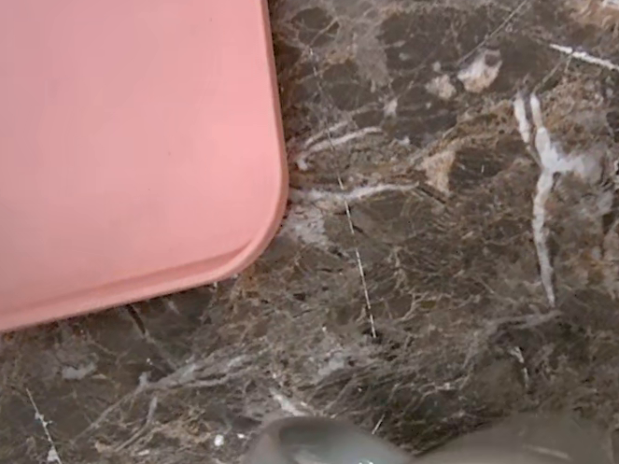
Estimate, in the real 3D scene, the distance from the spot at (233, 336) to the spot at (460, 298). Report lengths in centimeters. Tell me briefly.

About 8.8 cm.

In terms of distance to the camera, which is greater: the spot at (569, 378) or the spot at (233, 336)? Tell me briefly.

Probably the spot at (233, 336).

depth of the spot at (542, 334)
Report lengths in centimeters. Tell me briefly.

19.6 cm.

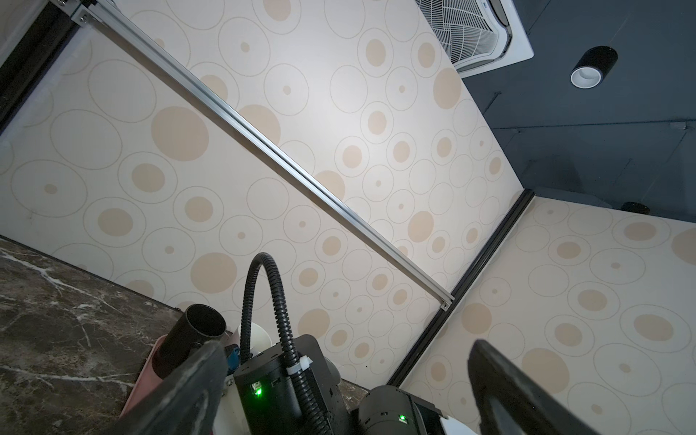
Estimate, in the real 3D scene, the distance from the spot at (252, 173) to the spot at (299, 122). Report lengths in centimeters. Tell me briefly.

About 16.6 cm.

In terms of distance to the camera, which is greater: the spot at (511, 299) or the spot at (299, 122)? Tell me briefly.

Probably the spot at (511, 299).

depth of the spot at (396, 408)
Report lengths in centimeters. Tell me briefly.

20.1 cm.

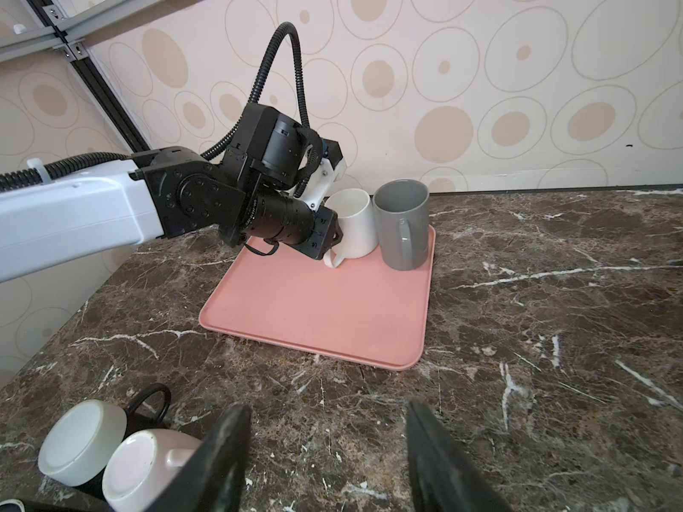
Estimate, in the real 3D scene, the distance from the spot at (596, 385) to the spot at (602, 24). Report lengths in centimeters. Tell me briefly.

About 43.8 cm.

In terms of distance to the camera, which is greater: the spot at (276, 364) or the spot at (488, 165)? Tell me briefly.

Probably the spot at (488, 165).

depth of the spot at (602, 24)
Report lengths in centimeters. Tell me briefly.

40.2 cm.

